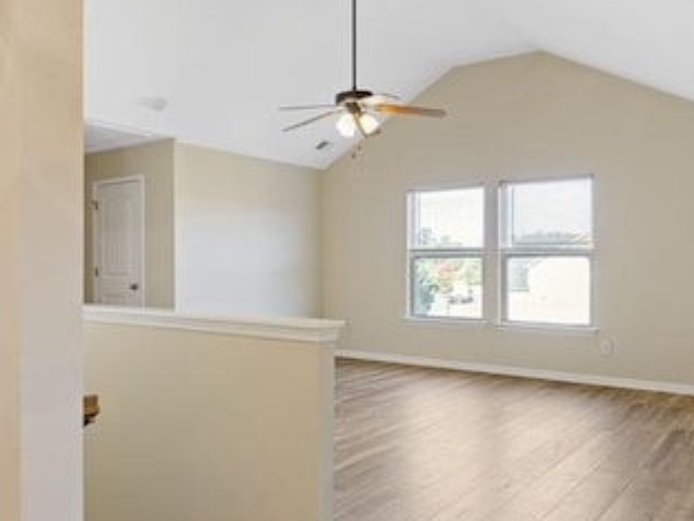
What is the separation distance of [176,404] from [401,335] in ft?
16.0

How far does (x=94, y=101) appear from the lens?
17.3ft

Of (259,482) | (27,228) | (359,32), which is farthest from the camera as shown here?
(359,32)

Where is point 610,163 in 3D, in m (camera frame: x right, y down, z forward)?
(2.47, -0.94, 6.96)

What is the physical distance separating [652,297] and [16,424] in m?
6.35

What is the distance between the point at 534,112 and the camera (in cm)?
728

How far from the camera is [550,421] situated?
5.29 m

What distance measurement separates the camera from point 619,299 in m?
6.92

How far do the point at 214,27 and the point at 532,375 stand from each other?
15.8 feet

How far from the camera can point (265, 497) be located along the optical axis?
2.98 m

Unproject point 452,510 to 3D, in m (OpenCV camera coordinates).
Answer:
(0.48, 1.23, 3.28)

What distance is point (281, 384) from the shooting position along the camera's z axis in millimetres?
2943

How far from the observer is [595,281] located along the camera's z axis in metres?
7.06

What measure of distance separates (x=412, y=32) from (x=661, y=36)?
232 centimetres

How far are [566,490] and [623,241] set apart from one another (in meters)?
3.82

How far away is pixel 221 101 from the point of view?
6169 millimetres

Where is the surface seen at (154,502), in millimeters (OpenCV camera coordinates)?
(-1130, 1418, 3537)

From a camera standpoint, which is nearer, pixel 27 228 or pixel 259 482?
pixel 27 228

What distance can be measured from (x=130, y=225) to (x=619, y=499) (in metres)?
5.08

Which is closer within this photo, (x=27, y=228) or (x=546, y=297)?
(x=27, y=228)

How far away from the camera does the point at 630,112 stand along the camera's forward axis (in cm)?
685

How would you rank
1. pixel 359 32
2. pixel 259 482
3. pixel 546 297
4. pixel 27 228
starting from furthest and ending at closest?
pixel 546 297
pixel 359 32
pixel 259 482
pixel 27 228
